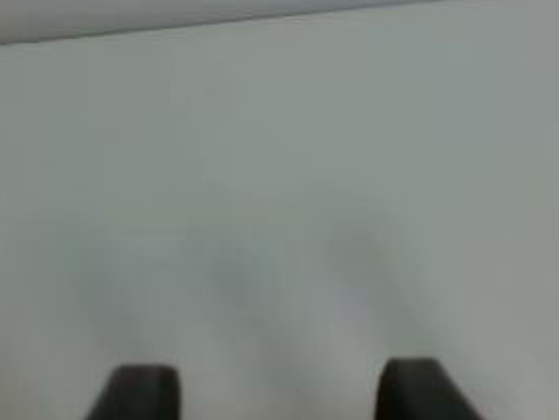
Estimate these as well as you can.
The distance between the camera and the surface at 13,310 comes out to 326mm.
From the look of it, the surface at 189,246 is 351mm from the camera.
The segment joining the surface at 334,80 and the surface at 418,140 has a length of 33mm.
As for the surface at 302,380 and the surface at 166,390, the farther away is the surface at 302,380.
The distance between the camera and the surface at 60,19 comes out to 382mm.
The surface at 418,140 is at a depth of 395mm.
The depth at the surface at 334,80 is 402mm.
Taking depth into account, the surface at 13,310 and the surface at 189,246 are 53mm apart.
